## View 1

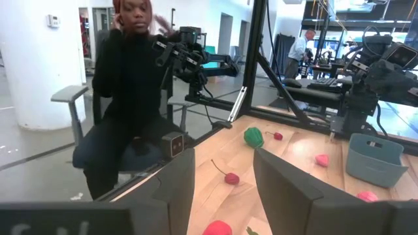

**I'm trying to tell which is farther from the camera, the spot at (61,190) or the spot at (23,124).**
the spot at (23,124)

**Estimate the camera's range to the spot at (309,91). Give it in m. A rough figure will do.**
1.1 m

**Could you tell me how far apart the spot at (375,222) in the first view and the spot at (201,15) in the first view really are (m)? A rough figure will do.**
4.8 m

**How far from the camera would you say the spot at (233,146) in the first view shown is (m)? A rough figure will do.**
0.6 m

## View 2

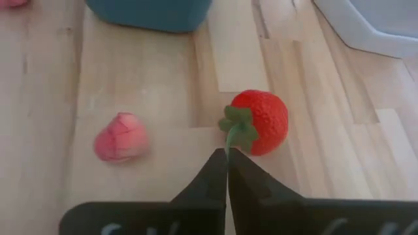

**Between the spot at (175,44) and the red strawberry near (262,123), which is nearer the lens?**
the red strawberry near (262,123)

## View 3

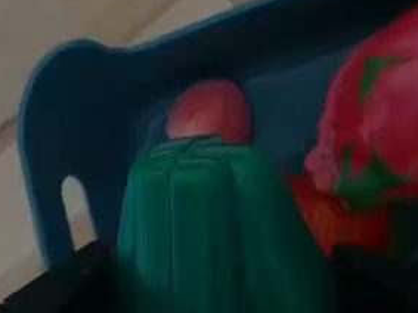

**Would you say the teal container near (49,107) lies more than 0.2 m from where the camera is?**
no

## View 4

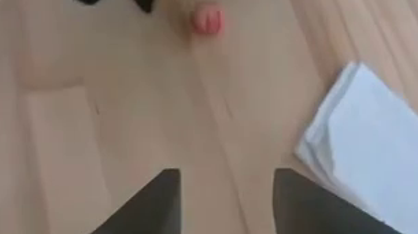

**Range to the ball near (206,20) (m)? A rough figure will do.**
0.4 m

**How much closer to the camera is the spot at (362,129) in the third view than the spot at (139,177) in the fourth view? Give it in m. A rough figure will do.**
0.2 m

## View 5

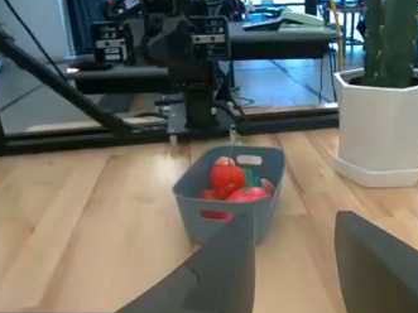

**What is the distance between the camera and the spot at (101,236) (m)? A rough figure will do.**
0.5 m

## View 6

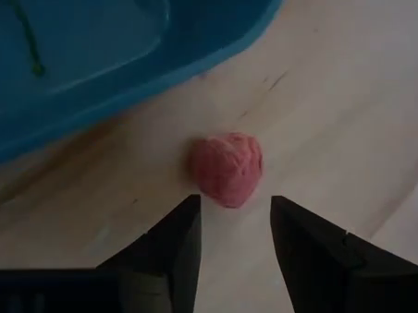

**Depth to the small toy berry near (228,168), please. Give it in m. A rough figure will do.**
0.1 m

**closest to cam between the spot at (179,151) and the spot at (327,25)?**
the spot at (179,151)

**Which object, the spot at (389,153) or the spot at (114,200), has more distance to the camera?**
the spot at (389,153)

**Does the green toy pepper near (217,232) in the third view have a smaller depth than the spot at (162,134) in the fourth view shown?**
yes

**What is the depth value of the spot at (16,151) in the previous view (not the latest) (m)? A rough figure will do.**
0.8 m

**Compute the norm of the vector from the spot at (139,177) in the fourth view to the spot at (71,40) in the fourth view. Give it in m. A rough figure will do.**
0.1 m

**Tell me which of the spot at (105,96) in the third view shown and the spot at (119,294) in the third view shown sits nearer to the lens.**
the spot at (119,294) in the third view shown

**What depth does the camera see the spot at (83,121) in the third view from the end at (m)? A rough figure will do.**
0.3 m

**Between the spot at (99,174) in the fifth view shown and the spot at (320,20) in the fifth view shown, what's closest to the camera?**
the spot at (99,174) in the fifth view shown

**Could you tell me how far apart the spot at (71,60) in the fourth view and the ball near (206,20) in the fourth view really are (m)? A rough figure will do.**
0.1 m

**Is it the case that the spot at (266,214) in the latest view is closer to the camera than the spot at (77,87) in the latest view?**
no

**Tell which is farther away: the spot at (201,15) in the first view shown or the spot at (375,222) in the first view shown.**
the spot at (201,15) in the first view shown

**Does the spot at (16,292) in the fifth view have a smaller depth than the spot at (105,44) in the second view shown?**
no

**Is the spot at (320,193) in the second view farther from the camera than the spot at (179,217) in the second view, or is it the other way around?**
the spot at (320,193) in the second view

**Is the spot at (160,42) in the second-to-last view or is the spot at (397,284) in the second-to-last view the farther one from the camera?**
the spot at (160,42) in the second-to-last view

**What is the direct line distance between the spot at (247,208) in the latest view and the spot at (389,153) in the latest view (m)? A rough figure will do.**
0.1 m

